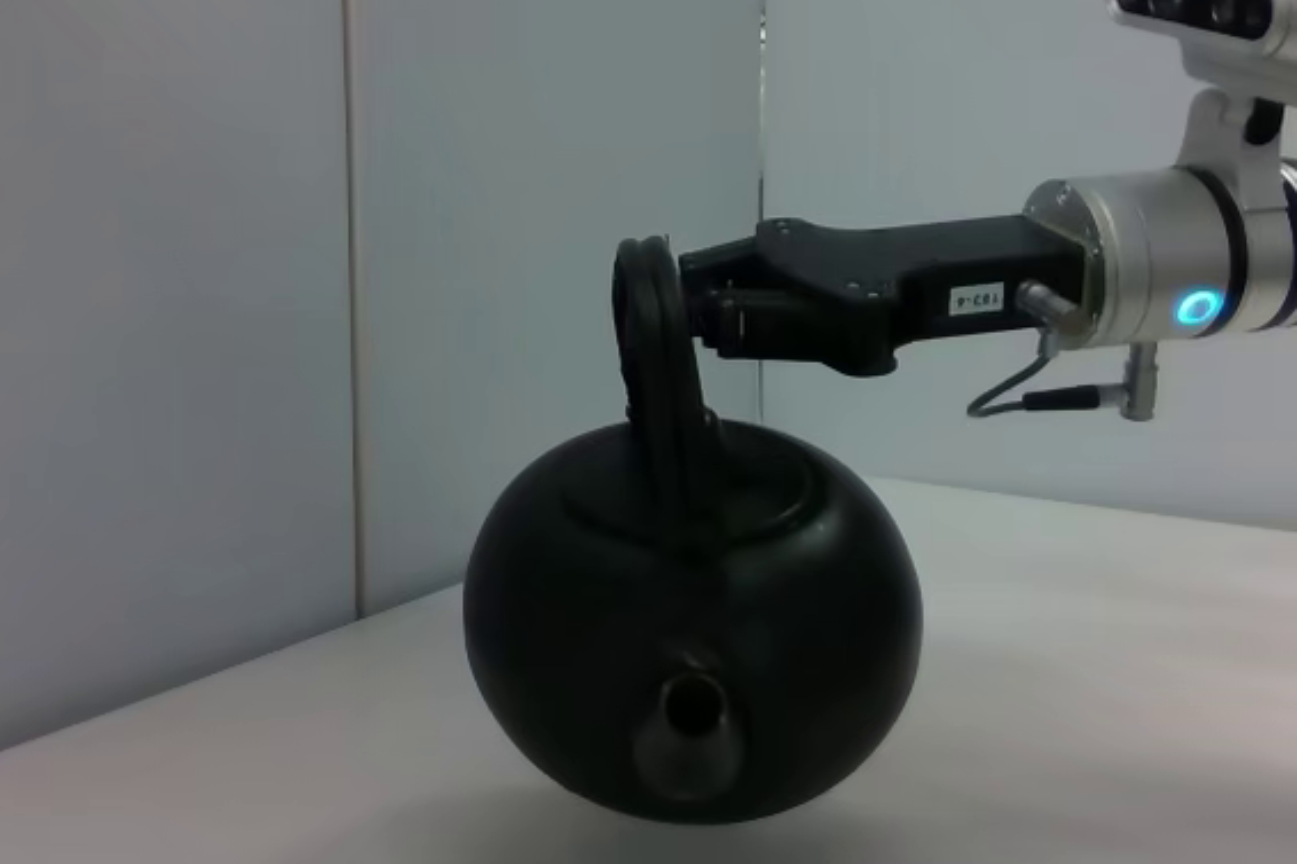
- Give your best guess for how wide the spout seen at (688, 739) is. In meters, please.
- About 0.026 m, judging by the image.
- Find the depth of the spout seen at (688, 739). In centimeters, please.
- It's roughly 35.3 cm from the lens.
